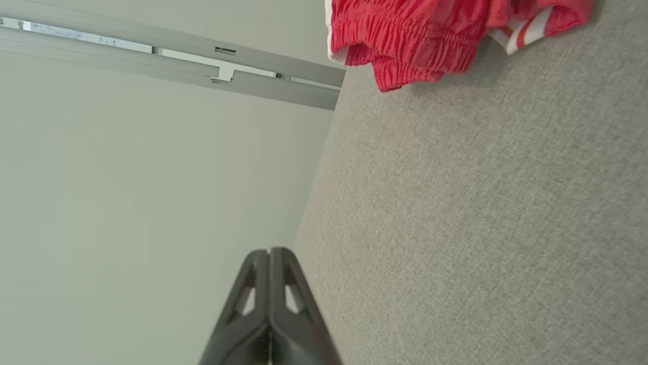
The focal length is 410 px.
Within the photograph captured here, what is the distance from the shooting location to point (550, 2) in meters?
0.18

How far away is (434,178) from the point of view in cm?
25.2

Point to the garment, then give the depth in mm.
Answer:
[432, 3], 194 mm

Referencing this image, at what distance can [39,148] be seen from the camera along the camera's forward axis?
71.2 cm

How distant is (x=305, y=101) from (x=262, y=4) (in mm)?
180

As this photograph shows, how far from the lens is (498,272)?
0.652 feet

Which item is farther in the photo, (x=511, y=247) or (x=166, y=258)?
(x=166, y=258)

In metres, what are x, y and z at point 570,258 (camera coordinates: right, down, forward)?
(0.093, 0.030, 0.171)

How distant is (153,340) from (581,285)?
1.01m

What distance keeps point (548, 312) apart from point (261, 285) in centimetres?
13.6

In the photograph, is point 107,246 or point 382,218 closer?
point 382,218

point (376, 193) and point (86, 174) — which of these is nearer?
point (376, 193)

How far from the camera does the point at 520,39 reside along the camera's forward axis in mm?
203

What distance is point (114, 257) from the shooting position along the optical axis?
0.84 m

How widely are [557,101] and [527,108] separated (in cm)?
1.4

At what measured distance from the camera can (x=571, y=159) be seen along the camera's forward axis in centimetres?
17.8

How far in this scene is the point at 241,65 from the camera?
0.74 metres

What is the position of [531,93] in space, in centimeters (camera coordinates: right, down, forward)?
(9.0, -3.8, 20.2)
